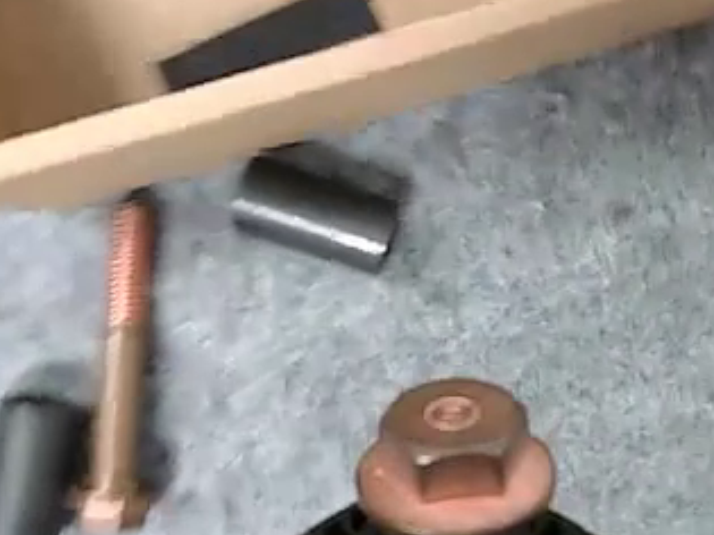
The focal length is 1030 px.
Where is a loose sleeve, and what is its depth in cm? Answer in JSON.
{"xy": [318, 205], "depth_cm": 22.5}
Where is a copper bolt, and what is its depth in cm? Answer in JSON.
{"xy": [452, 465], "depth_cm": 11.4}
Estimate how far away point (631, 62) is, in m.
0.240
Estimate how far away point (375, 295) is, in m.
0.244
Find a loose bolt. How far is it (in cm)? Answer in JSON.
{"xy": [123, 366], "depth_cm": 23.3}
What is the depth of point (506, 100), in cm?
24.0
